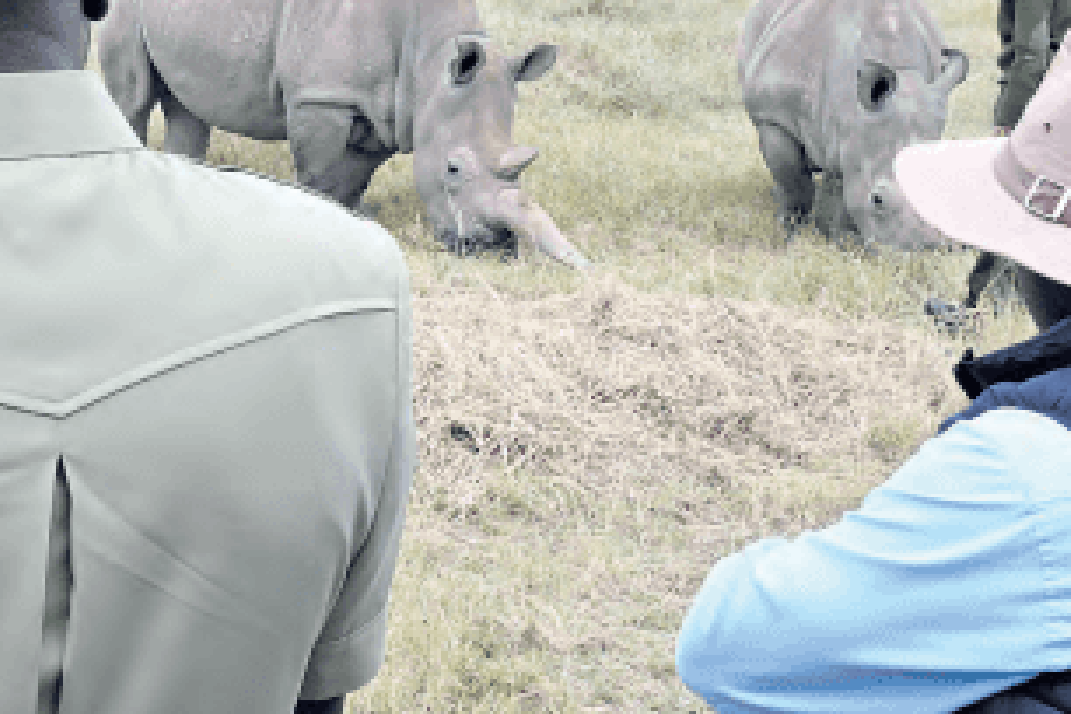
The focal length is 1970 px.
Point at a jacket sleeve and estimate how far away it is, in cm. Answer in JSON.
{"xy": [376, 551], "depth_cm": 119.2}
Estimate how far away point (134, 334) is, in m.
1.03
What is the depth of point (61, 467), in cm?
101.5
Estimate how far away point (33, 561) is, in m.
1.01
